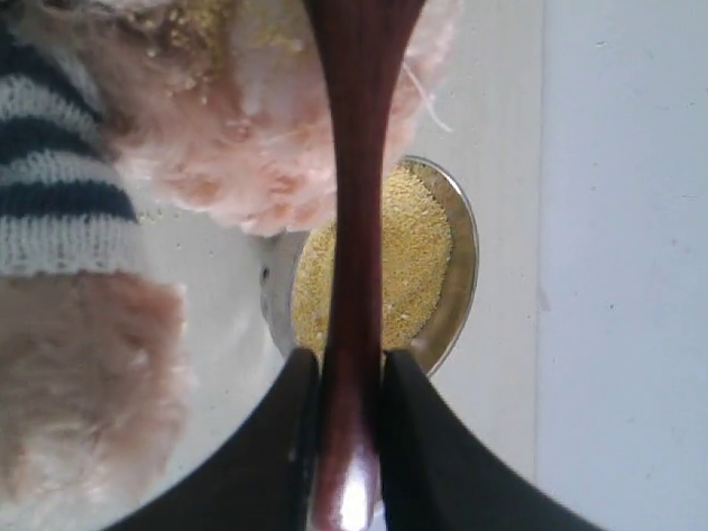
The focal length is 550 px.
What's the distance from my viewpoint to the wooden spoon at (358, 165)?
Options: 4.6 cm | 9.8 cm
9.8 cm
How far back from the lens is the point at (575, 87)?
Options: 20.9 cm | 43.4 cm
43.4 cm
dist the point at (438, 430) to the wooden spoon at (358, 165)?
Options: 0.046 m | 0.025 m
0.046 m
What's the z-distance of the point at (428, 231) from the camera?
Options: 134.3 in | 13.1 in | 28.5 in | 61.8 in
13.1 in
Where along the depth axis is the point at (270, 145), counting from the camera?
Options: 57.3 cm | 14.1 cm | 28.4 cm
14.1 cm
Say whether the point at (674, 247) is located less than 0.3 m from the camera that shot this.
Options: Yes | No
No
